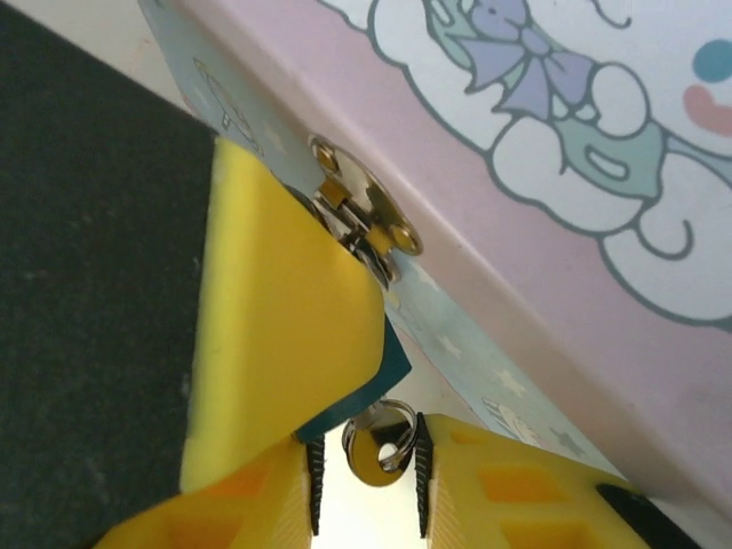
Give the 3D distance separating the spot at <555, 520> and the silvery key near <378, 444>. Measure in cm.
4.4 cm
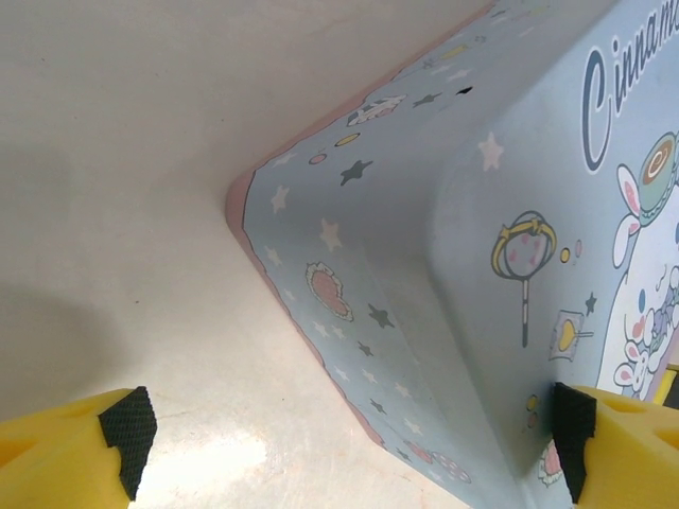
Give the 3D distance separating the tin near <446, 266> and the spot at <230, 41>. Measure in cm.
9.0 cm
